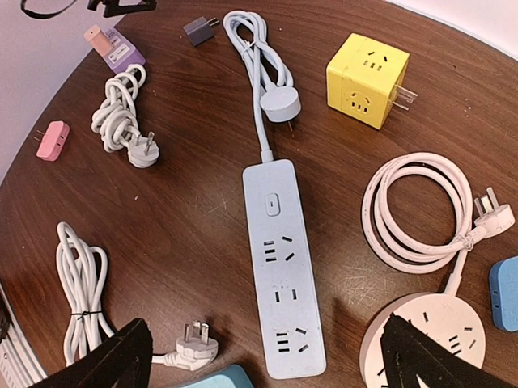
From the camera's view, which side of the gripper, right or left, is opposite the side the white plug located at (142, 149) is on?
right

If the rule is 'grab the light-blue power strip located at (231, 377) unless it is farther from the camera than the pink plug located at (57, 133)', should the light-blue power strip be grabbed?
yes

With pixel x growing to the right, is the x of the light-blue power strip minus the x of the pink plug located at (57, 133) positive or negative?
positive

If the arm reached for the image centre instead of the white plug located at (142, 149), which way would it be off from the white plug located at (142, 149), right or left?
right

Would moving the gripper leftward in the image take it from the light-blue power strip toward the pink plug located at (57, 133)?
yes

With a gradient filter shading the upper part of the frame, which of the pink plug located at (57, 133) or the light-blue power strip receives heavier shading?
the pink plug

